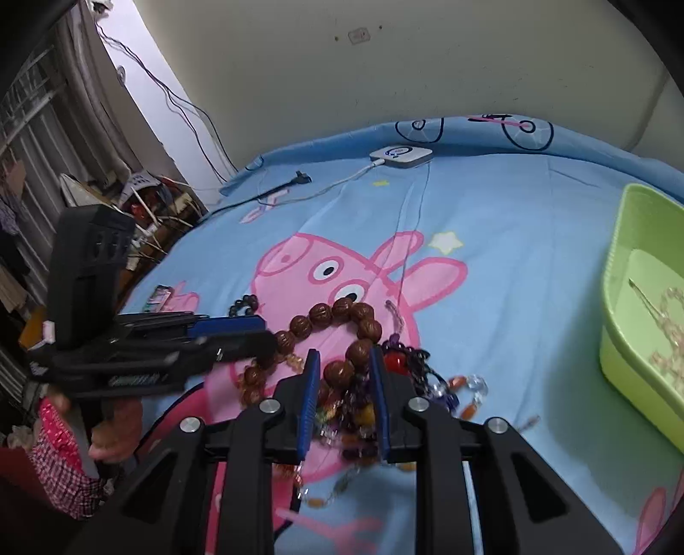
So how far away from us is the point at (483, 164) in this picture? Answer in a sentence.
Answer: That's 25.7 centimetres.
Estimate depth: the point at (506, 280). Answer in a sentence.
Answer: It's about 15.5 centimetres away.
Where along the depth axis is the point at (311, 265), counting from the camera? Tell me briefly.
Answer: 25.1 centimetres, roughly.
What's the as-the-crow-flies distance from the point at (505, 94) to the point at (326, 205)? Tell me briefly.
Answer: About 28.9 centimetres, straight-line.
